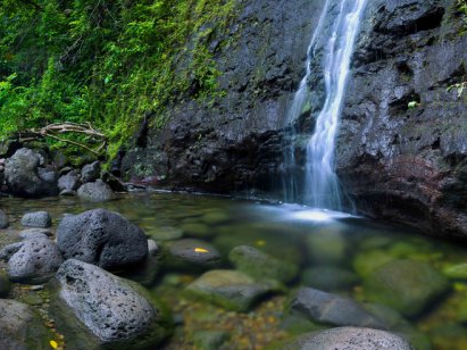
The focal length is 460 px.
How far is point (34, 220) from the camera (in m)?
5.516
